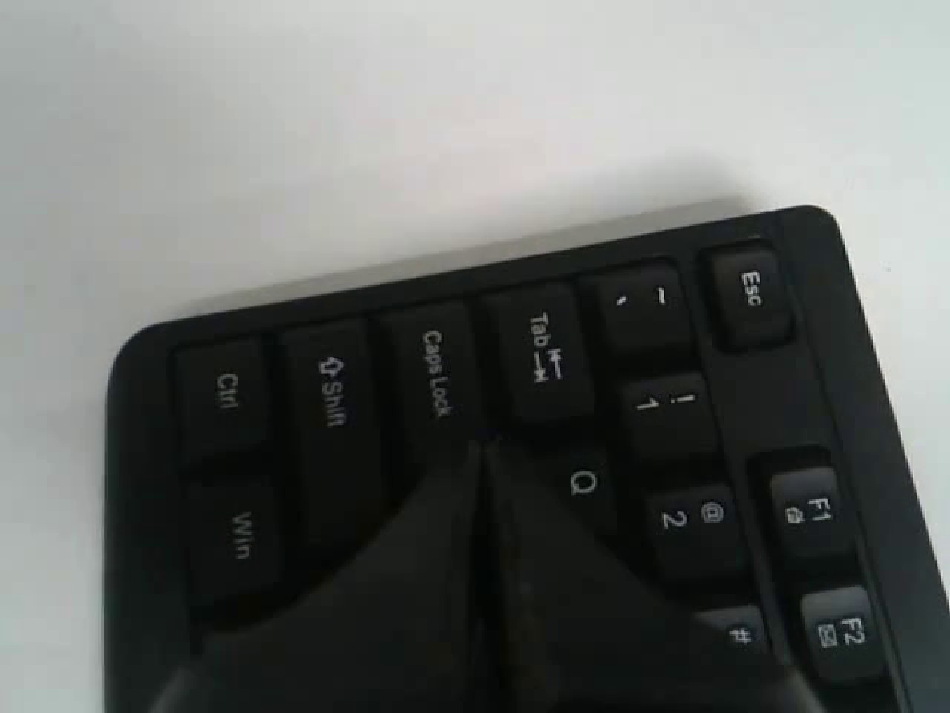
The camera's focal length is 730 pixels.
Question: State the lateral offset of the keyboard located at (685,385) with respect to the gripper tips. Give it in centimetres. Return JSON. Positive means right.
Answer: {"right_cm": 3.5}

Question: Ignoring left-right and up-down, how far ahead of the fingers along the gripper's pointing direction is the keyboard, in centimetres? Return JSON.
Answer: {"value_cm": 1.2}

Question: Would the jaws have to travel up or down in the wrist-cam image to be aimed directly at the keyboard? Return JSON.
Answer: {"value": "up"}

